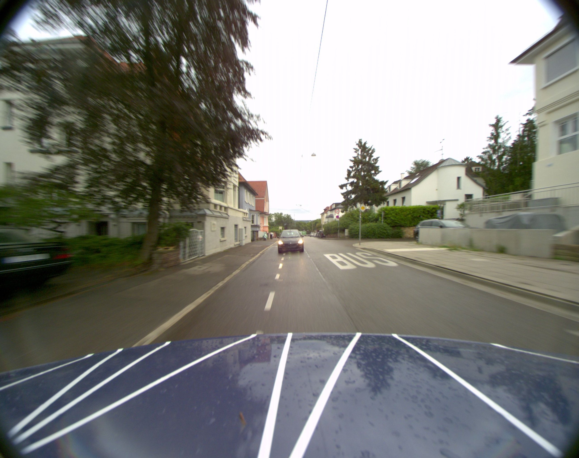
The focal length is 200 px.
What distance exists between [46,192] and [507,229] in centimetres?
1613

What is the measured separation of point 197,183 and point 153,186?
1.21 metres

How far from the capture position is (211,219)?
433 inches

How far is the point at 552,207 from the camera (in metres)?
10.3

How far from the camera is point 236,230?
1629 cm

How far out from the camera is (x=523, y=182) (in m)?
31.2

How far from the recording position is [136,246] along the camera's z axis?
7571 millimetres

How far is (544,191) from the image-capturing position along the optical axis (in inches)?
371

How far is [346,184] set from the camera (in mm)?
30882

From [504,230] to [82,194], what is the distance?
610 inches

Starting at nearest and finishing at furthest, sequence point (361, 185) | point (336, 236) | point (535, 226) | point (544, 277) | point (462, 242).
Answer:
point (544, 277) → point (535, 226) → point (462, 242) → point (336, 236) → point (361, 185)

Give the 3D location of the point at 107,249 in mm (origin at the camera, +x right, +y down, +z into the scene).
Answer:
(-6721, 659, 7470)

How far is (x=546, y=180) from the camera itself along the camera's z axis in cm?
1091

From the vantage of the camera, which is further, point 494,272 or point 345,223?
point 345,223

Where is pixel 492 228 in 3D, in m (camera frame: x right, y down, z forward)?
(9.57, -0.12, 9.65)

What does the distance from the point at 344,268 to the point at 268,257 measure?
5.03m

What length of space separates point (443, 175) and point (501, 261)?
24.2 metres

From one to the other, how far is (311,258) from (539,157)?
543 inches

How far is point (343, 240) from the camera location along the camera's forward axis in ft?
77.7

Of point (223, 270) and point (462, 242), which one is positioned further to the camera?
point (462, 242)

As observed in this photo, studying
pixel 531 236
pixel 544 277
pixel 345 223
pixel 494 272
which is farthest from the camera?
pixel 345 223

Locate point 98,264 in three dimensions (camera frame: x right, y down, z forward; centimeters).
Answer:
(-639, 112, 677)
